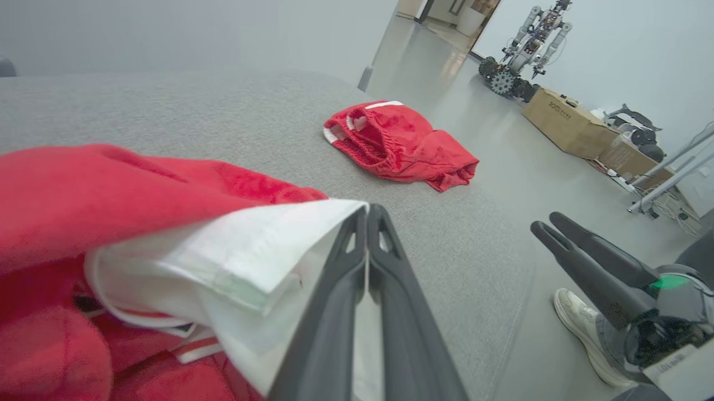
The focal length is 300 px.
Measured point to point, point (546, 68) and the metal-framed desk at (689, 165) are 156 centimetres apart.
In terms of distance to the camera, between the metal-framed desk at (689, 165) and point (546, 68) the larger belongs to point (546, 68).
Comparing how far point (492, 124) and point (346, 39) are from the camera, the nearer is point (346, 39).
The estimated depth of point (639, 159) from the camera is 209 centimetres.
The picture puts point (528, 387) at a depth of 63 centimetres.
